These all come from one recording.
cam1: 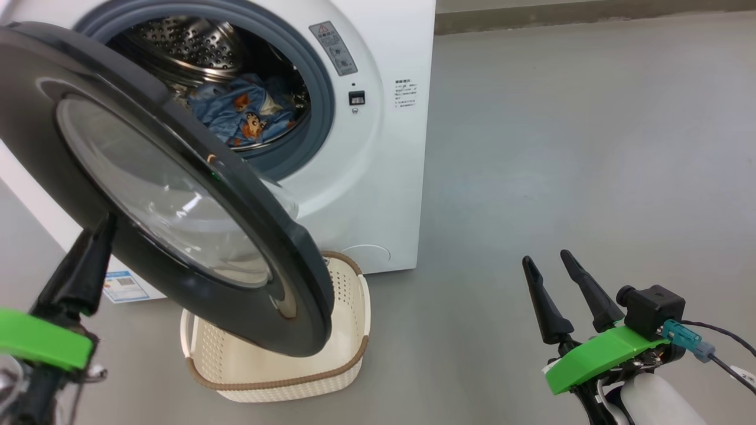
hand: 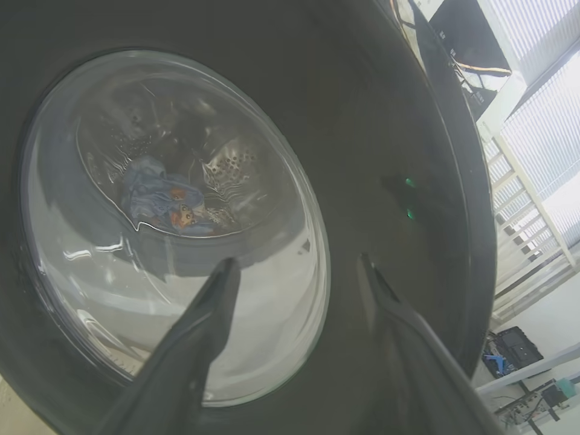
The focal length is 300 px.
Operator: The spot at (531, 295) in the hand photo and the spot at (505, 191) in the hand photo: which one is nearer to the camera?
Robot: The spot at (505, 191) in the hand photo.
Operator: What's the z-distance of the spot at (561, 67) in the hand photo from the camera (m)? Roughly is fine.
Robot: About 1.3 m.
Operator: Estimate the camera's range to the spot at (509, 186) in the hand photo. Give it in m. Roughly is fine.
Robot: About 1.7 m.
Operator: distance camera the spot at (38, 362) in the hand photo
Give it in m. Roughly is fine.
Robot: About 0.3 m.
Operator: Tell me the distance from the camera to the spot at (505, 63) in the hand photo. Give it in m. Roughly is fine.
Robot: About 0.4 m.
